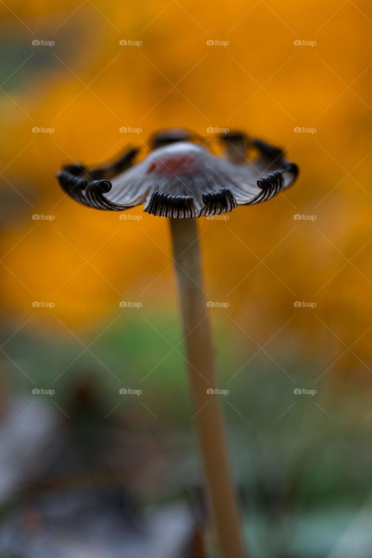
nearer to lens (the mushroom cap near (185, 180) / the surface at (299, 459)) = The mushroom cap near (185, 180)
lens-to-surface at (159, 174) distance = 13 centimeters
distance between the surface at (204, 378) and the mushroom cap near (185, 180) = 3 centimeters
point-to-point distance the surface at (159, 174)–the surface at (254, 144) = 2 centimeters
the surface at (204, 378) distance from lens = 13 centimeters
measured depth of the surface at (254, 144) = 14 centimeters
